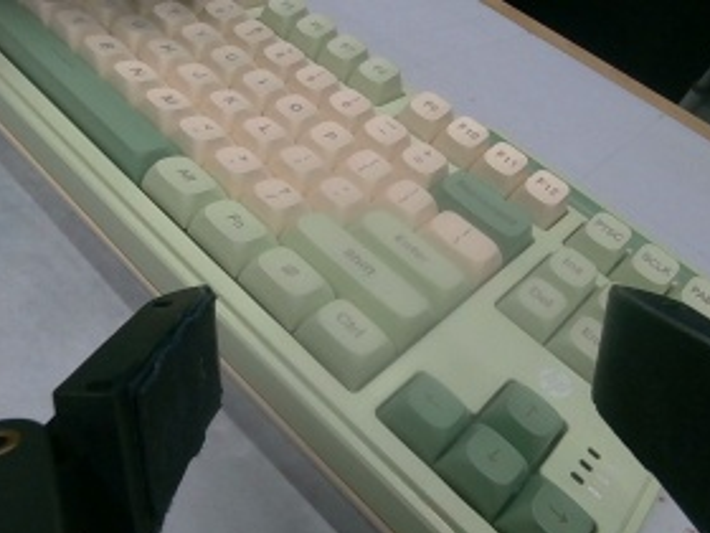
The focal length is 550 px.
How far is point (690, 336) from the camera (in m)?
0.079
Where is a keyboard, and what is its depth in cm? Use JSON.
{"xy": [406, 260], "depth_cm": 16.6}
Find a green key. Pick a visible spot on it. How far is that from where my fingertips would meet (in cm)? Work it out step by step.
Where the fingertips would meet: at (407, 336), depth: about 11.2 cm
Green key: at (87, 97), depth: about 18.0 cm
Ahead = object depth - fingertip depth = 18.0 - 11.2 = 6.8 cm
Right of the fingertips: about -9.9 cm
Down from the fingertips: about -7.4 cm
Straight-line distance = sqrt(ahead^2 + right^2 + down^2) = sqrt(6.8^2 + (-9.9)^2 + (-7.4)^2) = 14.1 cm
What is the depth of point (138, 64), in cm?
19.7
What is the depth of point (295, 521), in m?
0.138
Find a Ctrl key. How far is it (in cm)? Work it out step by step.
Location: (343, 338)
Opposite edges: (317, 312), (376, 371)
Apparent size = sqrt((376 - 317)^2 + (371 - 312)^2) = 83 px
True size: about 2.2 cm
Distance from the camera = focal length * true size / apparent size = 550 * 2.2 / 83 = 14.6 cm
